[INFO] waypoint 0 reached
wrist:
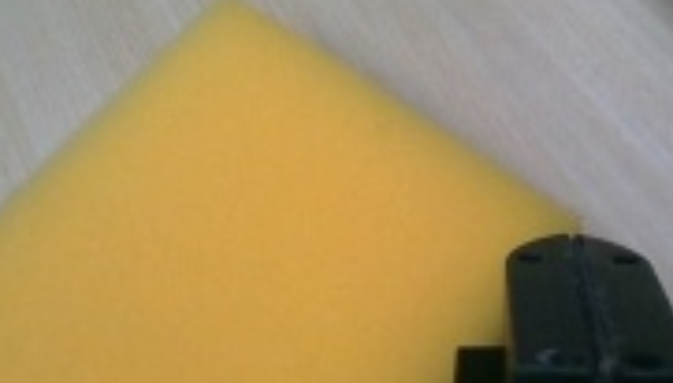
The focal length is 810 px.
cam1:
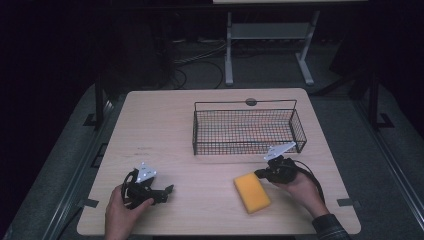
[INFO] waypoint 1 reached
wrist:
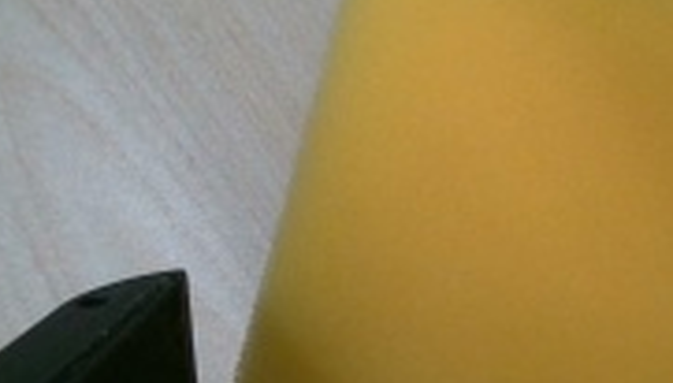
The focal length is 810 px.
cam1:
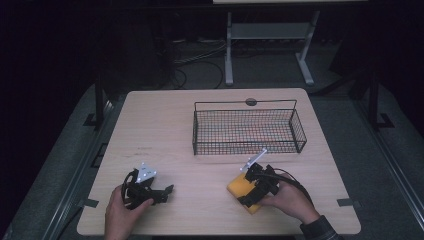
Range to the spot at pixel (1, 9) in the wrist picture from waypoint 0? ~0.186 m
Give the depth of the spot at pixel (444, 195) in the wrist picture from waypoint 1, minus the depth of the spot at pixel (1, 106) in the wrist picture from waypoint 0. -0.078 m
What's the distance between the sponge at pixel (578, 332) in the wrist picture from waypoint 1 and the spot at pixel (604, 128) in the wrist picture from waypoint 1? ~0.024 m
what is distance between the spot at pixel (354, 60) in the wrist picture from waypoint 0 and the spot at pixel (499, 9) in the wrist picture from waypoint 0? ~0.030 m
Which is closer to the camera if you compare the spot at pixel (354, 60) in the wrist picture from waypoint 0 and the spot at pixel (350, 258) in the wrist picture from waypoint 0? The spot at pixel (350, 258) in the wrist picture from waypoint 0
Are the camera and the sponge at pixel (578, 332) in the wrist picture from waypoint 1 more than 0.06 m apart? Yes
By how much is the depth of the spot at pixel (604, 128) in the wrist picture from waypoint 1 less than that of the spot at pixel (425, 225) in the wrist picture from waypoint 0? 0.025 m
